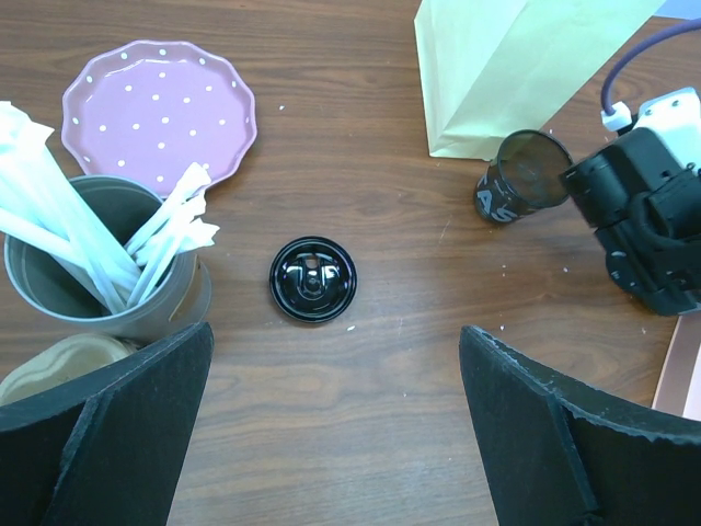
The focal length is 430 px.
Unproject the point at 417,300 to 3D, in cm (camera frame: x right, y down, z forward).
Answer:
(6.7, 3.8, 47.5)

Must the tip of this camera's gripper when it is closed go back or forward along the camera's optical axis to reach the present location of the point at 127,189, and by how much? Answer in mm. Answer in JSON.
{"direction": "forward", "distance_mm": 158}

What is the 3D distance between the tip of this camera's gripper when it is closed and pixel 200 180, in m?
0.16

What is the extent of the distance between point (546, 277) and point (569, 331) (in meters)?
0.07

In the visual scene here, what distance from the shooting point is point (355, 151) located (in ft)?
1.68

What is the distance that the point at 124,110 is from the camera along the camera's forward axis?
463mm

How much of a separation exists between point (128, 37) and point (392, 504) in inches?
23.37

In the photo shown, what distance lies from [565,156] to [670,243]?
0.610 feet

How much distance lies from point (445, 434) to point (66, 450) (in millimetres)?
419

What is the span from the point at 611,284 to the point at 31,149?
1.921 feet

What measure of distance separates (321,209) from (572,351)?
0.33 meters

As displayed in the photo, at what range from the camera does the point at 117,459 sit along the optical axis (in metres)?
0.09

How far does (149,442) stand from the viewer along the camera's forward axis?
104 mm

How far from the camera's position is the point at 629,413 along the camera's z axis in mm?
78

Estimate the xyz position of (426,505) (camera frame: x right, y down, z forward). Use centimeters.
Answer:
(6.8, 23.7, 41.9)

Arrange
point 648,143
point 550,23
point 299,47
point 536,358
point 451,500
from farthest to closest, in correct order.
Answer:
point 299,47
point 536,358
point 451,500
point 550,23
point 648,143

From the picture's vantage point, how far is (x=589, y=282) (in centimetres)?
52.3

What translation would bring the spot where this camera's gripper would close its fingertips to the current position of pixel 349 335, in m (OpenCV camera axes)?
(0.000, 0.049, 0.303)

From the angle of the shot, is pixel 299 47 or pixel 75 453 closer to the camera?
pixel 75 453

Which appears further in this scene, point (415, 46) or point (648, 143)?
point (415, 46)

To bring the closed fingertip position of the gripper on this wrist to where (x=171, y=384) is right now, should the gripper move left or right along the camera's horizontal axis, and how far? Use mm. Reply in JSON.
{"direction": "left", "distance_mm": 43}

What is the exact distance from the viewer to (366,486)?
1.358ft

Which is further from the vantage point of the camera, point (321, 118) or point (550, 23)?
point (321, 118)

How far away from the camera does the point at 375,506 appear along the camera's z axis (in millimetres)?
410

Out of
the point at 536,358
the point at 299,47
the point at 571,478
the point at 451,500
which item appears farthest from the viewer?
the point at 299,47

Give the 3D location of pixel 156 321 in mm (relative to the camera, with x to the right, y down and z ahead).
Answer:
(-152, 42, 321)

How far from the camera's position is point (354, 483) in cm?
41.3
